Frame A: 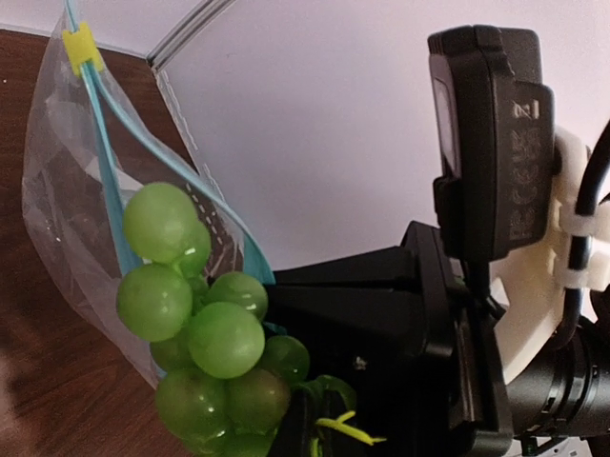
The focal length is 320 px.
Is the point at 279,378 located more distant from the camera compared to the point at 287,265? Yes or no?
no

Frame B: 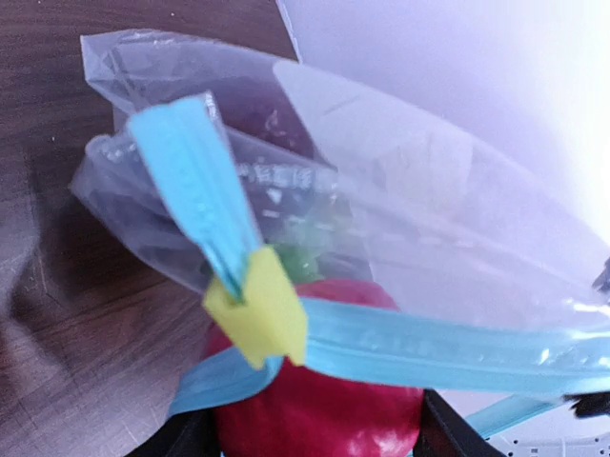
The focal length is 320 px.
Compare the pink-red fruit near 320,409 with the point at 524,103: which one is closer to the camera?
the pink-red fruit near 320,409

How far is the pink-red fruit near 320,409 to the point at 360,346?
0.7 inches

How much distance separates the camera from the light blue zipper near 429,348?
2.6 inches

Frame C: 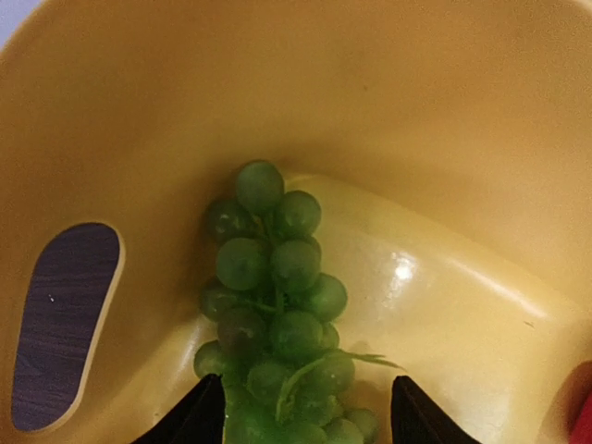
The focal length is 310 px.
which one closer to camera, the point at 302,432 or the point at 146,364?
the point at 302,432

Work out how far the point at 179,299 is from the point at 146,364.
1.4 inches

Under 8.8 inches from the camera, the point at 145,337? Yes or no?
yes

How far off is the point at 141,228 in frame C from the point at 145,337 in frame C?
2.1 inches

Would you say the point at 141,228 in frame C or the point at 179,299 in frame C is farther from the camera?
the point at 179,299 in frame C

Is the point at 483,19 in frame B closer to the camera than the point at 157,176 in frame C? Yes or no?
no

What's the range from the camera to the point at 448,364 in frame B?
2.6 inches

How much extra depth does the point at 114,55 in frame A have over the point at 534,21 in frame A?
2.2 inches

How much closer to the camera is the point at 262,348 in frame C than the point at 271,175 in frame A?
15.1 inches

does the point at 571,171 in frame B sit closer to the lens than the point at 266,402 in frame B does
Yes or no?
no

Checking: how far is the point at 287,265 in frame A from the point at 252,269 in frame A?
15.5 inches

